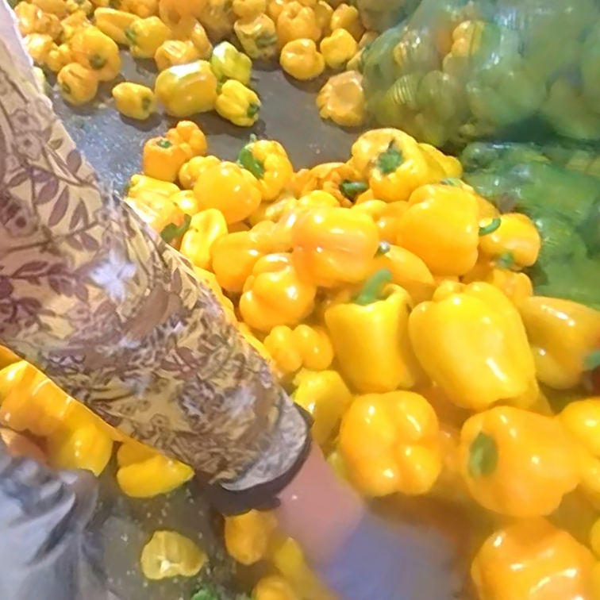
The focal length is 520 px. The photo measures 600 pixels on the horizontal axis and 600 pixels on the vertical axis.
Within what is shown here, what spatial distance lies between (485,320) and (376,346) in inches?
3.88

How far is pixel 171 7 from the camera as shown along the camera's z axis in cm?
115.4

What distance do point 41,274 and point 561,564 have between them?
0.38 meters

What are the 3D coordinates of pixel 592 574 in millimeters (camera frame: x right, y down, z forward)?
(201, 189, 361)

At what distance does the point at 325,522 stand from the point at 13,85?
308 millimetres

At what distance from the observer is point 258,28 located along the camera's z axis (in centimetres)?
113.9

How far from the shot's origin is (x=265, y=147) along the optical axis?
2.511 feet

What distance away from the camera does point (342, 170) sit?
2.494 ft

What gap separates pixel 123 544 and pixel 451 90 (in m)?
0.74

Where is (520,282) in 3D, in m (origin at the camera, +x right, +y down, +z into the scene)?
(0.230, -0.019, 0.547)

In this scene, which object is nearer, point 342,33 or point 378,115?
point 378,115

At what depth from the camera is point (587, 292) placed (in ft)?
1.74

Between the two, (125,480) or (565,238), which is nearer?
(125,480)

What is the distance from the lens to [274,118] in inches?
39.82

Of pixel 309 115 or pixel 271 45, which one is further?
pixel 271 45

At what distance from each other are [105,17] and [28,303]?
1.16m

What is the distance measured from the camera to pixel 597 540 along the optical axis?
0.37 meters

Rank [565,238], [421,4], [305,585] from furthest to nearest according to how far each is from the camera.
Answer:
[421,4], [565,238], [305,585]

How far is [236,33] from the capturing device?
1.15 meters

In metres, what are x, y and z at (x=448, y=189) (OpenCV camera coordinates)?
(0.148, -0.110, 0.522)

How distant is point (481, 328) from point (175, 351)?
0.25 meters

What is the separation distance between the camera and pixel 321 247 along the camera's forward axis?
489 mm

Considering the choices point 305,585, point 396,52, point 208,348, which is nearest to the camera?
point 208,348
